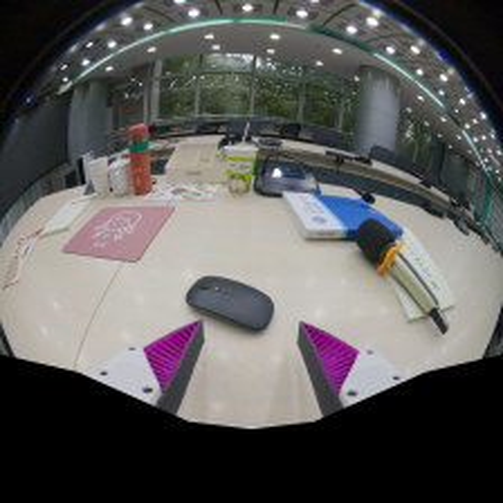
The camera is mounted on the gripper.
Question: how far the pink mouse mat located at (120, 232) from the green-labelled cup located at (241, 169)
Answer in inches.
Answer: Roughly 13.0 inches

Question: Pick the farther one: the green-labelled cup or the dark bag.
Answer: The dark bag

Question: What's the z-distance of the blue book from the camera (inches)?
Answer: Roughly 16.7 inches

